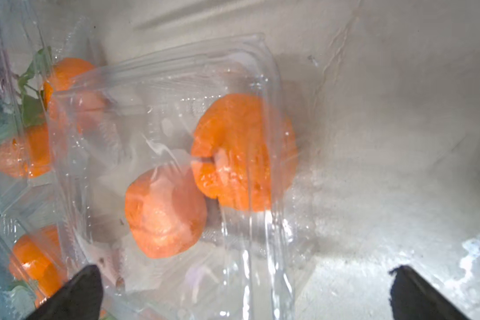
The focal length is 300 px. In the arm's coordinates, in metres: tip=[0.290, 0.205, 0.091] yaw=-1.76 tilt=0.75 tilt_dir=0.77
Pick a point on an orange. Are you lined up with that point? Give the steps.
Orange: pixel (230, 164)
Where the gripper would land if lowered straight down: (339, 212)
Error right in the image ≈ -0.045 m
Error up in the image ≈ 0.024 m
Image right, in the arm's axes = (cos(yaw), sin(yaw)) = (cos(-1.76), sin(-1.76)) = (-0.188, -0.982)
Image up, in the arm's axes = (-sin(yaw), cos(yaw)) = (0.982, -0.188)
Move = error right × image right + error up × image up = -0.045 × (-0.188, -0.982) + 0.024 × (0.982, -0.188) = (0.032, 0.040) m
New position = tip + move = (0.290, 0.205) + (0.032, 0.040) = (0.322, 0.245) m
Distance to move = √(0.032² + 0.040²) = 0.051 m
Lined up (within 0.02 m)? 0.051 ≥ 0.02, so no
